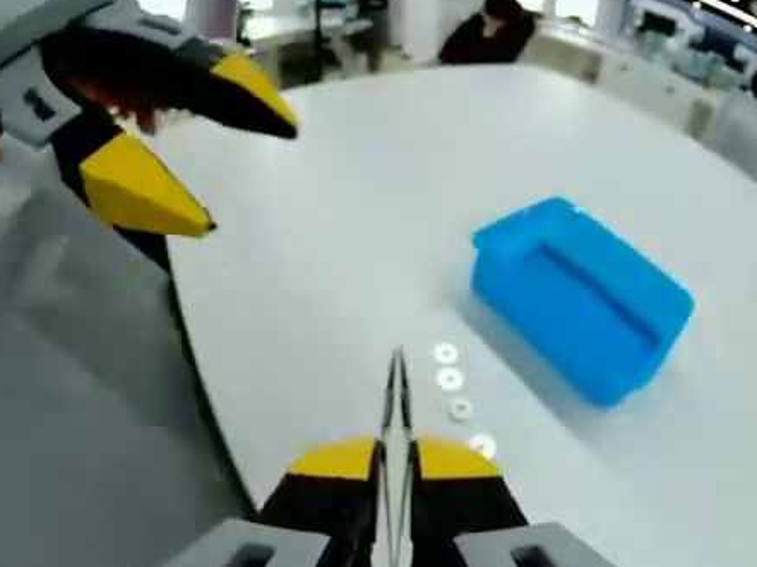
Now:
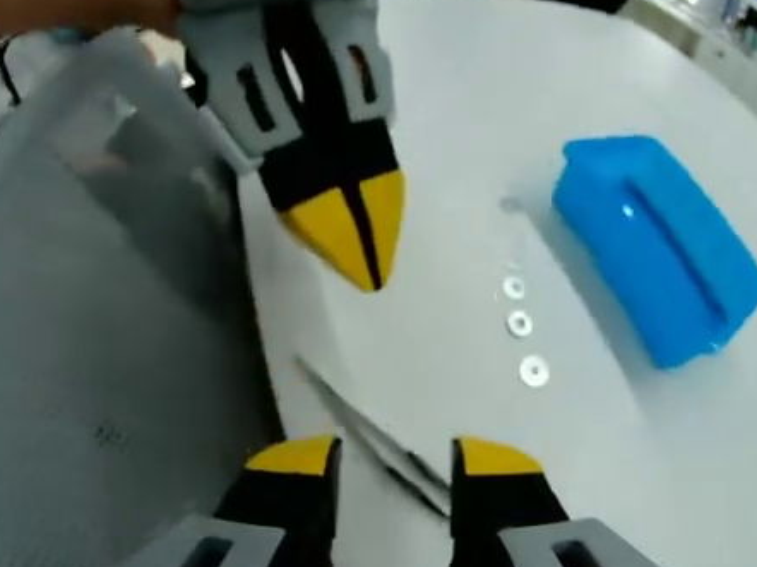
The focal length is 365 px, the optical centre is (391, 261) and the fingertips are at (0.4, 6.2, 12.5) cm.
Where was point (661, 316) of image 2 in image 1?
[591, 367]
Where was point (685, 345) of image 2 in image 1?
[623, 379]
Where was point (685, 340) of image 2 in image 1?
[622, 374]
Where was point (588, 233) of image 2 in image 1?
[509, 310]
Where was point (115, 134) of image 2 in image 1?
[60, 264]
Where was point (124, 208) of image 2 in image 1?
[83, 346]
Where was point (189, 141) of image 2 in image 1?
[128, 270]
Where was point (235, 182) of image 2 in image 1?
[175, 305]
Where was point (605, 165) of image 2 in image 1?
[515, 240]
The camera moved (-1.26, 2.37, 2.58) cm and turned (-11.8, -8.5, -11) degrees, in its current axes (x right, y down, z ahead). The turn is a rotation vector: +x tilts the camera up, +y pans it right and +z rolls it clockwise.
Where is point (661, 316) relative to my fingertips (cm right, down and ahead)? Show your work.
In image 1: (591, 367)
Lens distortion: too large to triangulate
Estimated depth ≈ 17.5 cm
Right of the camera ≈ 16.4 cm
Down from the camera ≈ 3.3 cm
Offset = (right, down, depth) - fingertips = (16.4, 3.3, 17.5) - (0.4, 6.2, 12.5) = (16.0, -2.9, 5.0) cm
Between the fingers? no
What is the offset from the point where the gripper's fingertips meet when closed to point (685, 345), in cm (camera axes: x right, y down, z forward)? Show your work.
In image 1: (623, 379)
Lens distortion: too large to triangulate
Estimated depth ≈ 15.8 cm
Right of the camera ≈ 17.2 cm
Down from the camera ≈ 4.9 cm
Offset = (right, down, depth) - fingertips = (17.2, 4.9, 15.8) - (0.4, 6.2, 12.5) = (16.8, -1.3, 3.3) cm
Between the fingers? no
